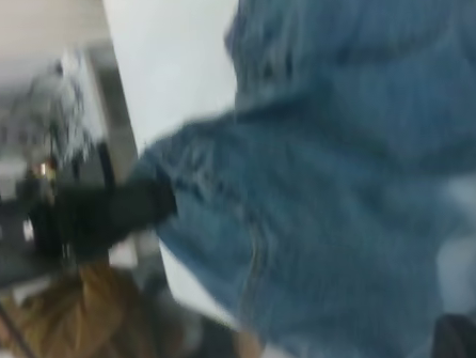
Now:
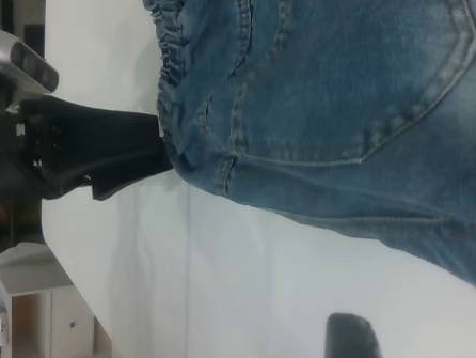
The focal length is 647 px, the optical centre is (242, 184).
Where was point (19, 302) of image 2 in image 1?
out of view
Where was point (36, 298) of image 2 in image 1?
out of view
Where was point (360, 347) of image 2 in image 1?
on the gripper
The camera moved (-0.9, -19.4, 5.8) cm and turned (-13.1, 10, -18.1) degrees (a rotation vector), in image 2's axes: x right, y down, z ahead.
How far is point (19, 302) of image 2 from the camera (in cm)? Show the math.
Same point in image 1: out of view, so can't triangulate
Estimated depth ≈ 316.5 cm
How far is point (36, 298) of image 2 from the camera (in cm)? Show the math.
Same point in image 1: out of view, so can't triangulate
Estimated depth ≈ 318.8 cm
